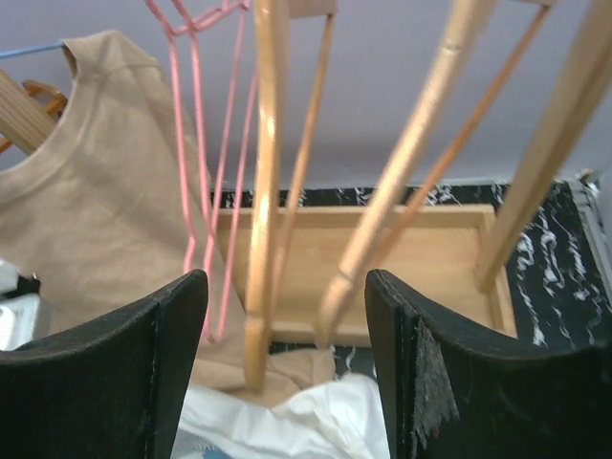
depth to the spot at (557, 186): 0.69 m
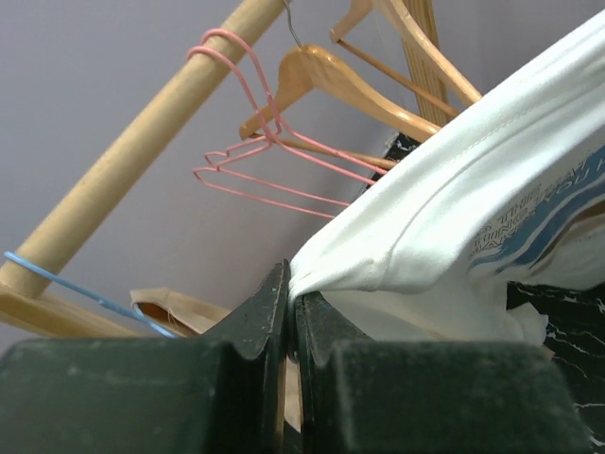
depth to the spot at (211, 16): 0.60 m
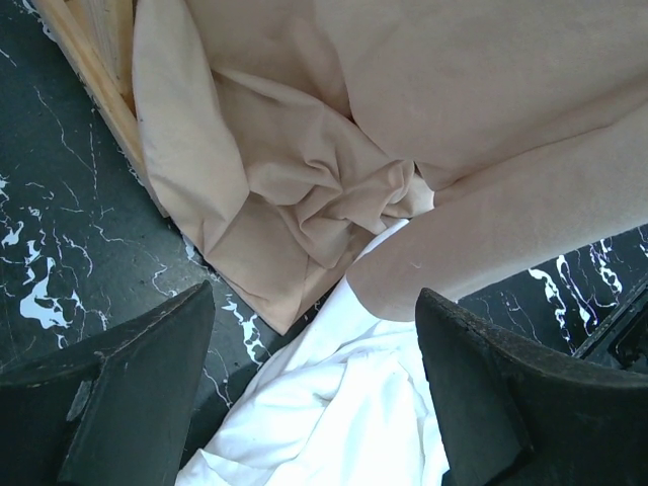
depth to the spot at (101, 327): 0.32 m
